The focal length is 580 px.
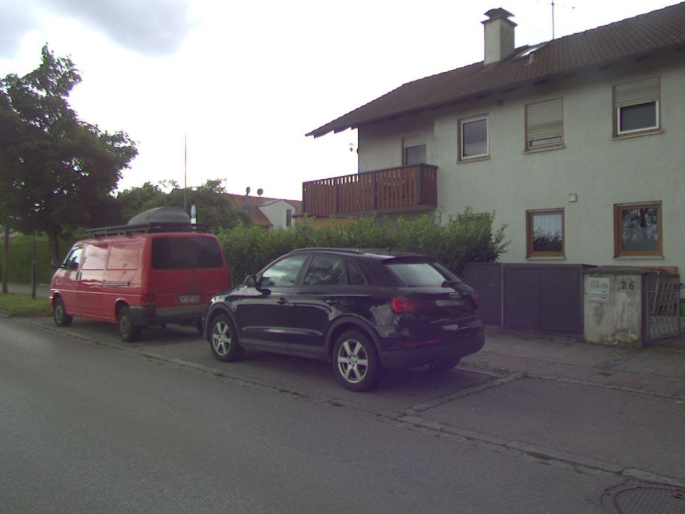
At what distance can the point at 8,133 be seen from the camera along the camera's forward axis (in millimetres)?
14392

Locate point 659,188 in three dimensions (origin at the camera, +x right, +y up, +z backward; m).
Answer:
(7.11, 1.49, -12.78)

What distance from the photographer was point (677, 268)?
1251 cm

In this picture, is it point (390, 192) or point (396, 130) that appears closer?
point (390, 192)

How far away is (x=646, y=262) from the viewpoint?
12957mm

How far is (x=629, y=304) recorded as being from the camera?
8976mm

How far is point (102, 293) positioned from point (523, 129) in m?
11.0

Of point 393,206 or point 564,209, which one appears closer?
point 564,209

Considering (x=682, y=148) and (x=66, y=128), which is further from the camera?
(x=66, y=128)

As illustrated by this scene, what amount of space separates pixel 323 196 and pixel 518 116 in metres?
7.23

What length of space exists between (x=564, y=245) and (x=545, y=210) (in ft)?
9.59

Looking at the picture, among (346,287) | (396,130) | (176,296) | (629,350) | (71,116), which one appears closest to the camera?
(346,287)

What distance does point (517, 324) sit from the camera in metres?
10.3

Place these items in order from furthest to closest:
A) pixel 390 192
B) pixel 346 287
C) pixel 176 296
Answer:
pixel 390 192, pixel 176 296, pixel 346 287

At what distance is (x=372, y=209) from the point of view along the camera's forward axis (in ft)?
59.5

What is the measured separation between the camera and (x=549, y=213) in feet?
48.4

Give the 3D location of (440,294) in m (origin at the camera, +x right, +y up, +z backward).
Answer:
(1.11, -0.41, -6.50)

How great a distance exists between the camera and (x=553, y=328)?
32.2 feet

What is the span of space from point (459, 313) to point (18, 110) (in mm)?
13531

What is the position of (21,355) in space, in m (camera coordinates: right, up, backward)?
(-5.07, -1.51, -9.37)

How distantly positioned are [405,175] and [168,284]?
902 cm

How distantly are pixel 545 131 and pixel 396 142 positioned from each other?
570 centimetres

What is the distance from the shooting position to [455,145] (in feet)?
55.3
